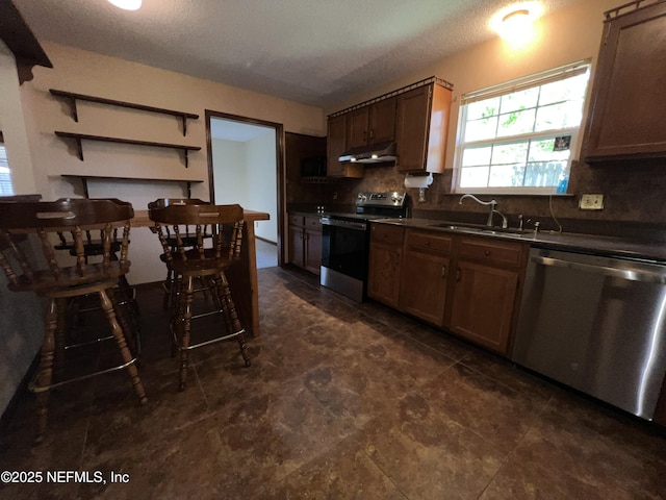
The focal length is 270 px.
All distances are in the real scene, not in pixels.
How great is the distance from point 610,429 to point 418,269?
1.40 m

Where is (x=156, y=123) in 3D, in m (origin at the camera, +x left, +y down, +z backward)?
(2.02, -1.45, -3.04)

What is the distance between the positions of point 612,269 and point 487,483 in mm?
1207

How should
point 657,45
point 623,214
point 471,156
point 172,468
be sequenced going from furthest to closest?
1. point 471,156
2. point 623,214
3. point 657,45
4. point 172,468

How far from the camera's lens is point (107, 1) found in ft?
6.23

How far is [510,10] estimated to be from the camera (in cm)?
194

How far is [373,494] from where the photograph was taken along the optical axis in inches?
40.4

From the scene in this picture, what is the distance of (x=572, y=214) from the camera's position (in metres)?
1.97

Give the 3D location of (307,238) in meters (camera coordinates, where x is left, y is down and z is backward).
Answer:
(0.36, -0.17, -3.77)

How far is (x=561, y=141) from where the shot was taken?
6.71 ft

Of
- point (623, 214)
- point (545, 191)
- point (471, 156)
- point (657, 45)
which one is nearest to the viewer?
point (657, 45)

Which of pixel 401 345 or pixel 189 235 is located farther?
pixel 189 235

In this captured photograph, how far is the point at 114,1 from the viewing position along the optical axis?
173 centimetres

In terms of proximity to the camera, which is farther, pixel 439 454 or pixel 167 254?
pixel 167 254

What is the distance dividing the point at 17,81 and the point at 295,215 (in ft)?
9.12

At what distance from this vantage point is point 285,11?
2.03 m

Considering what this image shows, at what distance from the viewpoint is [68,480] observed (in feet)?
3.47

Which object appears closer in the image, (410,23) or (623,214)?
(623,214)

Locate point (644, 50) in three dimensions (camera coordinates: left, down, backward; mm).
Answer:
(-1674, -1071, -1429)

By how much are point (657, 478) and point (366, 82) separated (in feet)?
12.7

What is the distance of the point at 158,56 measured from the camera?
2.72 m

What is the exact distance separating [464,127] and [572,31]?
0.91 meters

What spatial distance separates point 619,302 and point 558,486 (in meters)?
0.94
